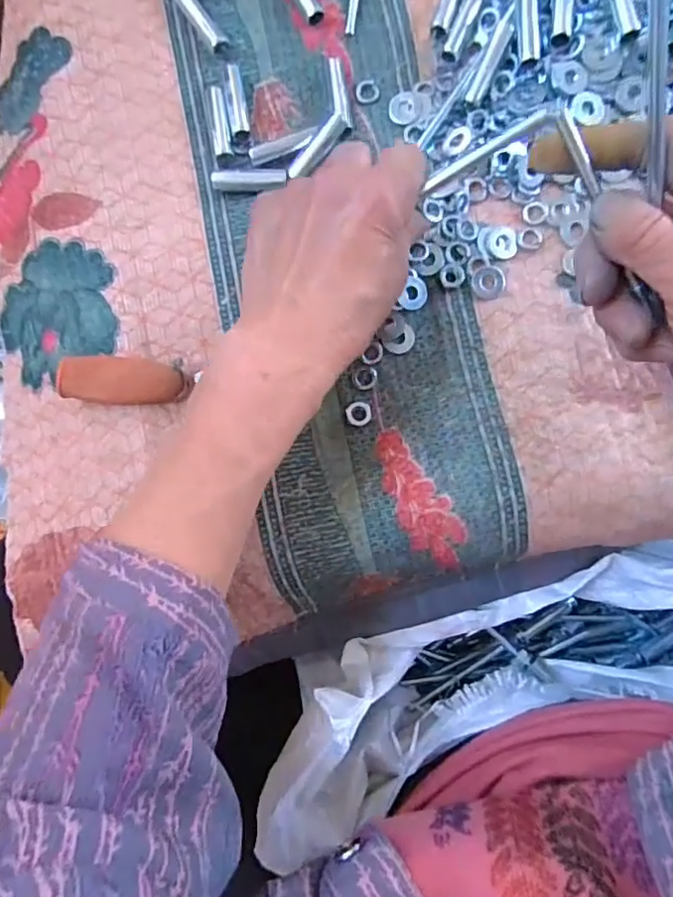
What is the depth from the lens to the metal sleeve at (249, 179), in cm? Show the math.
Edge pixels: (210, 181), (287, 181)
True size parallel to the image plane: about 4.4 cm
Apparent size = 287 - 210 = 77 px
Focal length: about 570 px
Depth = focal length * true size / apparent size = 570 * 4.4 / 77 = 32.6 cm
